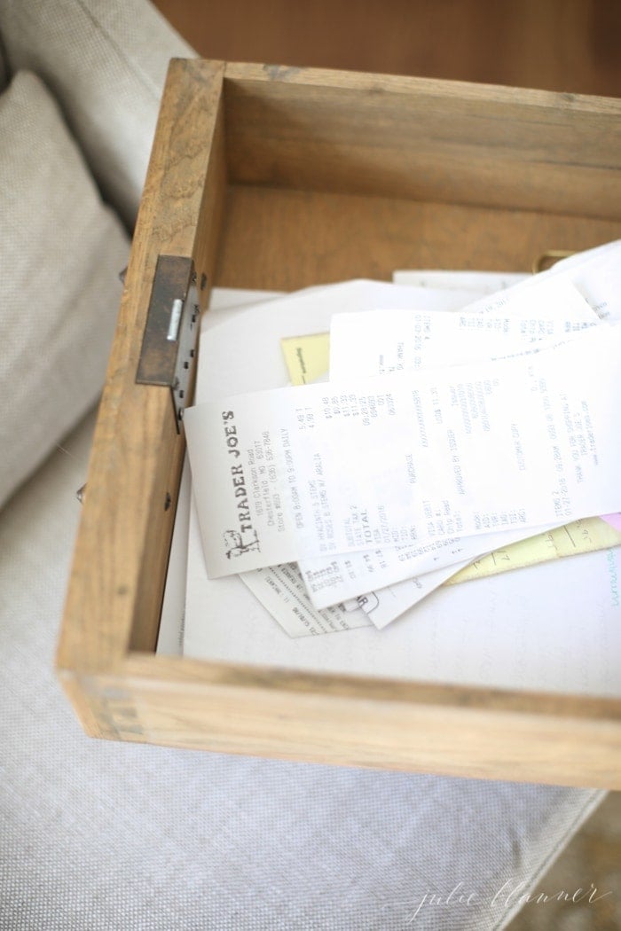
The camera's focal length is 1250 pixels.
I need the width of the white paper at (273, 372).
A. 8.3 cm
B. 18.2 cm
B.
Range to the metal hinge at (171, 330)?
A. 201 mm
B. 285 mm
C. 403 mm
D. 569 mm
D.
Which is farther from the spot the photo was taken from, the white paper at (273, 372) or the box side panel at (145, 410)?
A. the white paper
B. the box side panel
A.
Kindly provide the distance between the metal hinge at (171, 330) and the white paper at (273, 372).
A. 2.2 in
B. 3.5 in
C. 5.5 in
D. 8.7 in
B.
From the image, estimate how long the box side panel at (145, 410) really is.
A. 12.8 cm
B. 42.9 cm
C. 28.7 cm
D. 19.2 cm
C.
